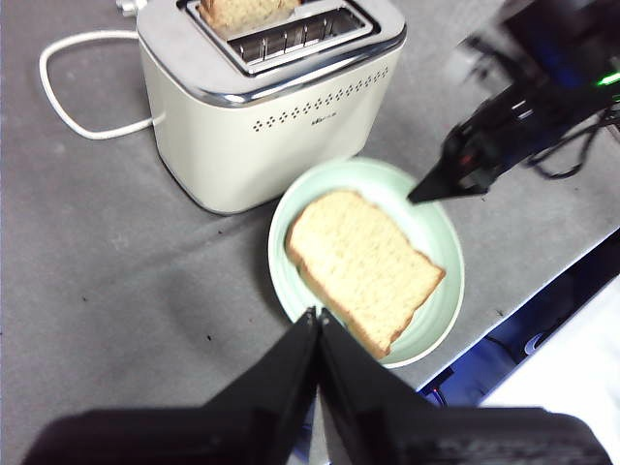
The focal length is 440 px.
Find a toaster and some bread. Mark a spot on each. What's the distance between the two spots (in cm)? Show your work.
Toaster: at (257, 106), depth: about 36.5 cm
Bread: at (350, 251), depth: about 44.5 cm
Difference across the image: about 15.0 cm
Depth difference = 44.5 - 36.5 = 8.0 cm
Distance = sqrt(difference across the image^2 + depth difference^2) = sqrt(15.0^2 + 8.0^2) = 17.0 cm
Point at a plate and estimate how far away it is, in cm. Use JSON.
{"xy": [380, 181], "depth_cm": 49.4}
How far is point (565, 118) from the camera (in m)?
0.331
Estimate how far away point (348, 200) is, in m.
0.467
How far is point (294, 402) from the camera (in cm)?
8.7
